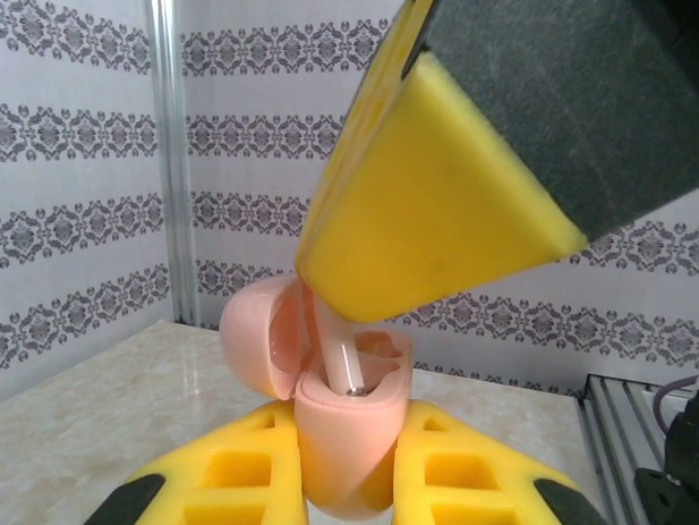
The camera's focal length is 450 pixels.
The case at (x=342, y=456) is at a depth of 7.4 cm.
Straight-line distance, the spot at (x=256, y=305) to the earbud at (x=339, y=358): 1.8 cm.
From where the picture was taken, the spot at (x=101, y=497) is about 42.0 cm away.
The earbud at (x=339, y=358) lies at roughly 7.9 cm from the camera.
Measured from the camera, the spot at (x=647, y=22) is 4.9 cm away.
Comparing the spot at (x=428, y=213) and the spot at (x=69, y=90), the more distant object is the spot at (x=69, y=90).
